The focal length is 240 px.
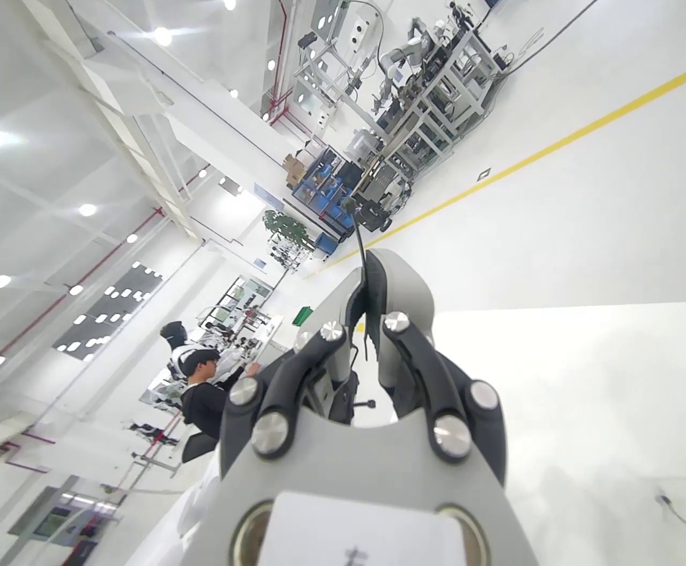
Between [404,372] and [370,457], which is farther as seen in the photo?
[404,372]

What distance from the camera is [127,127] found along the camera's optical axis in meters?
4.704

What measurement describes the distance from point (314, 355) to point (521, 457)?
359 mm

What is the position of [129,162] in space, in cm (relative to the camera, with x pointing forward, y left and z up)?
(545.4, 532.9, 232.7)

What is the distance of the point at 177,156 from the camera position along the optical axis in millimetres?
5945

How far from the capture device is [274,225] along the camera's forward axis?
5.668m

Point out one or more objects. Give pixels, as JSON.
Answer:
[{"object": "tie", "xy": [361, 248]}]

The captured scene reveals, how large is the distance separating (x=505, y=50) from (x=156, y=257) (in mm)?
8808

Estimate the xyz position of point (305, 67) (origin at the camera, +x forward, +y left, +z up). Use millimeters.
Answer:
(3506, 849, 2899)

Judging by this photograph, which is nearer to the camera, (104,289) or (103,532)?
(103,532)

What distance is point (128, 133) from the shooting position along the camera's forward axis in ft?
15.772

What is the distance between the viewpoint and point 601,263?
100.4 centimetres

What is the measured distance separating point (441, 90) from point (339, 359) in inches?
164.29

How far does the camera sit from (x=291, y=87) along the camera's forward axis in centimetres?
652.3

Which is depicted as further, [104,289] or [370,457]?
[104,289]

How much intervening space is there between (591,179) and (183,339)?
331.7 centimetres

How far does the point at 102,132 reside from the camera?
15.558ft

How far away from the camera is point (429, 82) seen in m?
3.199
